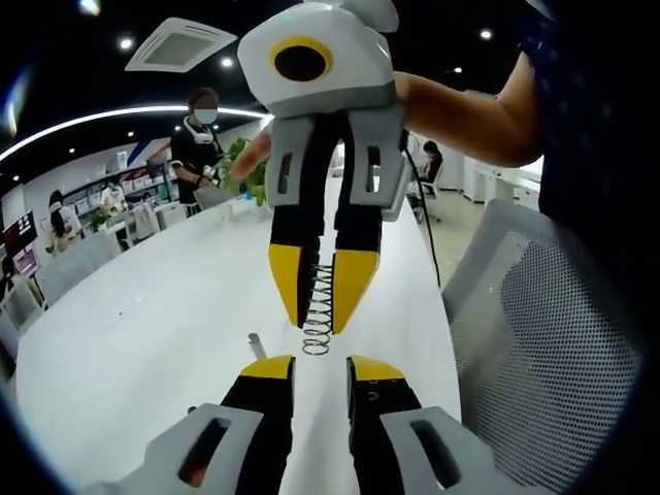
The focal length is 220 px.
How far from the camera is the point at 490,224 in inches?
9.06

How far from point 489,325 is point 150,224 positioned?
9.446 ft

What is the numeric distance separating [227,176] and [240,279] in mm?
500

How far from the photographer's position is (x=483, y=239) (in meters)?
0.24

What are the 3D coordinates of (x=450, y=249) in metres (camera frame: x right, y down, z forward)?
(1.515, -0.082, 2.411)

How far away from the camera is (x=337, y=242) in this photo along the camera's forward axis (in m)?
0.11

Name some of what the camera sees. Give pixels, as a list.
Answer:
- small metal spring (318, 310)

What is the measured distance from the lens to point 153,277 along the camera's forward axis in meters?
0.43

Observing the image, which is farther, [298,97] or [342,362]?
[342,362]

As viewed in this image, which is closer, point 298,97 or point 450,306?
point 298,97

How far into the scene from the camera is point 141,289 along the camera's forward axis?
0.38 meters

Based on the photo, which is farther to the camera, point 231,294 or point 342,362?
point 231,294

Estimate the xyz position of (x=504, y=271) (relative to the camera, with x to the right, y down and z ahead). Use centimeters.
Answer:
(21.5, 2.0, 20.1)

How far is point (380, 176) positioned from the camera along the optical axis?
0.347 ft

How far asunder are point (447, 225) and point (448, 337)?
3458mm

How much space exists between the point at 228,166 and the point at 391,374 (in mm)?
814

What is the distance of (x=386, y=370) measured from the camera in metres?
0.09

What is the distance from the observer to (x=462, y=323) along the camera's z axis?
25.7 centimetres
